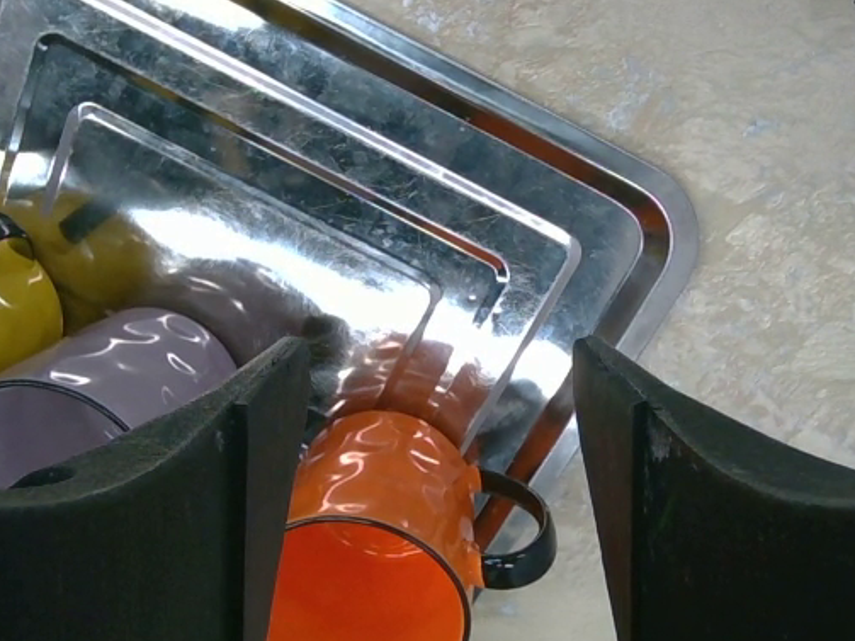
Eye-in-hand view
Suppose the picture is spun 180°: on which side of the greyish-purple cup at x=140, y=363 does the orange-red cup at x=383, y=570 land, left or right?
Left.
Measuring the gap starting at the gripper and ending at the greyish-purple cup at x=140, y=363, which direction would the ruler point, from the camera's view, right or left?
Left.
